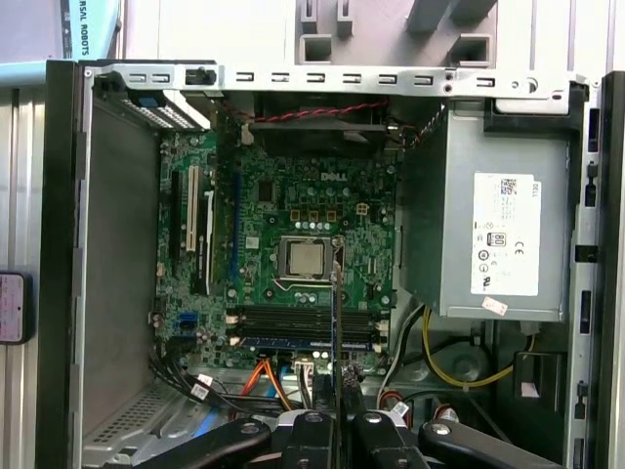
Locate the processor socket and estimate the distance from the camera (centimetres). Write absent for anything that's not in the picture.
(x=303, y=256), 38.9 cm

Point to the green motherboard. Write absent for anything that's not in the picture.
(x=273, y=195)

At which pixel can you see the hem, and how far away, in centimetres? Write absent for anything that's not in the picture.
absent

